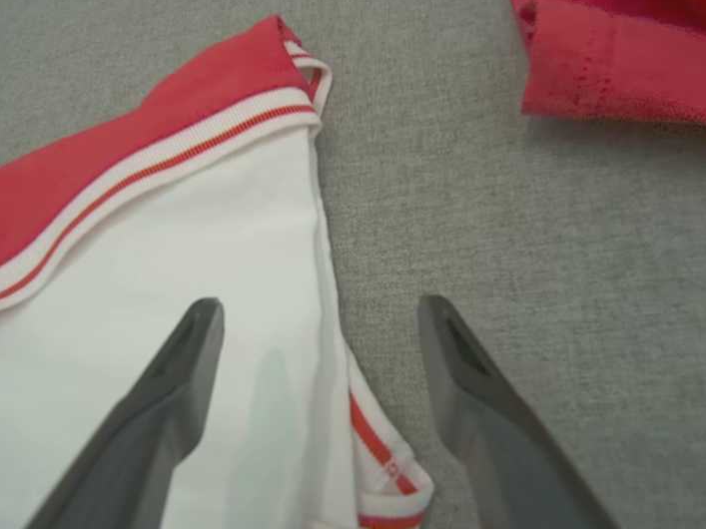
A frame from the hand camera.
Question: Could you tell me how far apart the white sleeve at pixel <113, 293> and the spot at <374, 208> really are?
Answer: 3.2 inches

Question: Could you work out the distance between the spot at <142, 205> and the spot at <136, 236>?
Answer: 0.4 inches

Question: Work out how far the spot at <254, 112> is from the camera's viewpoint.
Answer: 5.5 inches

